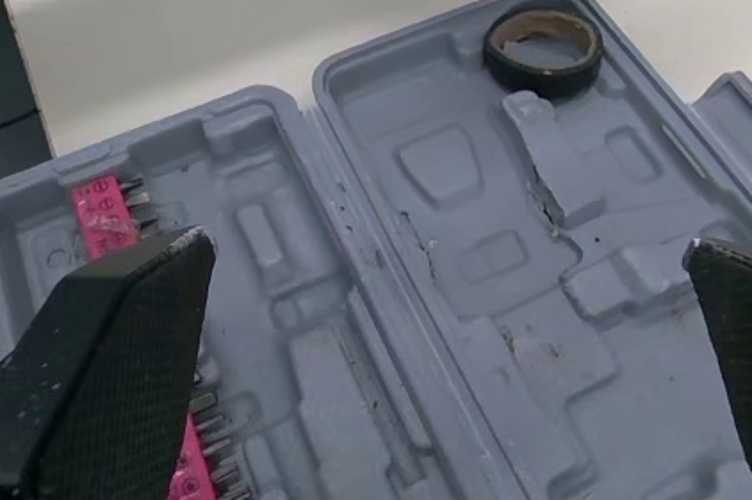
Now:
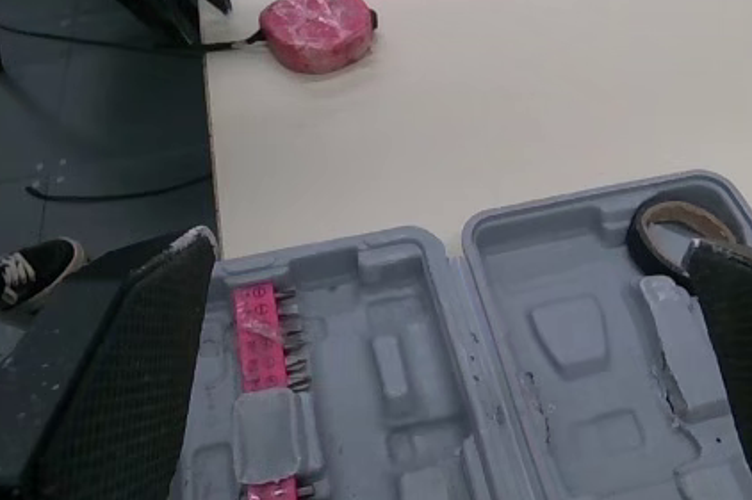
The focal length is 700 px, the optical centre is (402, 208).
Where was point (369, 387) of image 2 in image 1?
[241, 261]
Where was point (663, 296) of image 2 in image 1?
[527, 110]
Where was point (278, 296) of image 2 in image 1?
[124, 187]
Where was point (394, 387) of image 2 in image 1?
[268, 255]
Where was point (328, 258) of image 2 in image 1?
[171, 137]
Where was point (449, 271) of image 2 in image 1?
[305, 125]
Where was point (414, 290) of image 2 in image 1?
[272, 154]
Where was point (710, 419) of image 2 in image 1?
[587, 221]
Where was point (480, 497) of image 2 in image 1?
[373, 343]
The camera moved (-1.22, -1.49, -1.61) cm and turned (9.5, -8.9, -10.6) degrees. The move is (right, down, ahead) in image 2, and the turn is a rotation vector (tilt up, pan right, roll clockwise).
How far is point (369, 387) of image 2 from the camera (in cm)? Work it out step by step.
Same point in image 1: (241, 261)
Lens distortion: small
With the camera's turn undone = (241, 261) rotated by (-9.5, 8.9, 10.6) degrees = (332, 356)
Shift in x = 332 - 369 = -37 px
Pixels from centre = 332 - 402 = -70 px
Depth = (focal length * move right - pixels from centre * move ahead) / shift = (700 * (-1.22) - (-70) * (-1.61)) / (-37) = (-854 - 112.7) / (-37) = -966.7 / (-37) = 26.1 cm
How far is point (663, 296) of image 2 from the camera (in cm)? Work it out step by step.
Same point in image 1: (527, 110)
Lens distortion: small
With the camera's turn undone = (527, 110) rotated by (-9.5, 8.9, 10.6) degrees = (648, 260)
Shift in y = 260 - 296 = -36 px
Pixels from centre = 260 - 208 = 52 px
Depth = (focal length * move down - pixels from centre * move ahead) / shift = (700 * (-1.49) - 52 * (-1.61)) / (-36) = (-1043 - (-83.72)) / (-36) = -959.28 / (-36) = 26.6 cm
